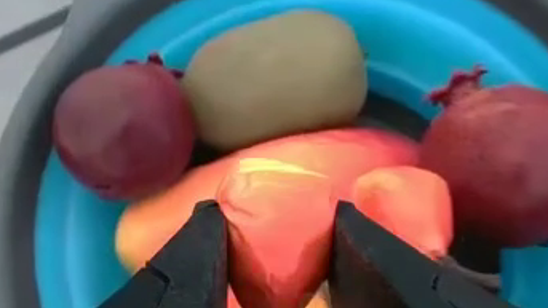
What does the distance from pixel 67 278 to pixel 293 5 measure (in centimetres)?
12.5

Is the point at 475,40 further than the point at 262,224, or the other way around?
the point at 475,40

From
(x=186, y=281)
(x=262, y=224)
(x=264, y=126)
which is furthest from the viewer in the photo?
(x=264, y=126)

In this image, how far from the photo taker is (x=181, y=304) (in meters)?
0.064

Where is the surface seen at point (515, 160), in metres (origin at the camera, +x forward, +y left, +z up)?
(0.143, -0.064, -0.002)

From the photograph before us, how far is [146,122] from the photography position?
16.0cm

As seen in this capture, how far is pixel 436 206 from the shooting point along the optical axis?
140 millimetres

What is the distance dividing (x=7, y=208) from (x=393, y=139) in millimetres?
129

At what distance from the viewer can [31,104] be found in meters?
0.168

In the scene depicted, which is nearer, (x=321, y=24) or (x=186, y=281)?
(x=186, y=281)

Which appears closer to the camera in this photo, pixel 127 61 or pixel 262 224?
pixel 262 224

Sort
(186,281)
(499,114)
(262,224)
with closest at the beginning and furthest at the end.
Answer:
(186,281)
(262,224)
(499,114)

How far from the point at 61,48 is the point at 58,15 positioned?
1.667 m

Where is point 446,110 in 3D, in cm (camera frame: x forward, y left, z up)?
(15.7, -5.1, 1.3)

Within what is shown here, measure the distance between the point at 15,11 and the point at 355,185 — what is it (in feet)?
6.095

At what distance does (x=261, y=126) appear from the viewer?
17.9 centimetres

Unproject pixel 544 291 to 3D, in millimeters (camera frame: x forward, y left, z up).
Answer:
(161, -79, -40)

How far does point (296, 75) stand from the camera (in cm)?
17.6

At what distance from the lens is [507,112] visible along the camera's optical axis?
0.484ft

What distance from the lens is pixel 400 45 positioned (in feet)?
0.650

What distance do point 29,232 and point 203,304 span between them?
0.391ft

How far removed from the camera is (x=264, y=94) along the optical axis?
0.176 metres

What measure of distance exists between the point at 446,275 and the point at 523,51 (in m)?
0.122
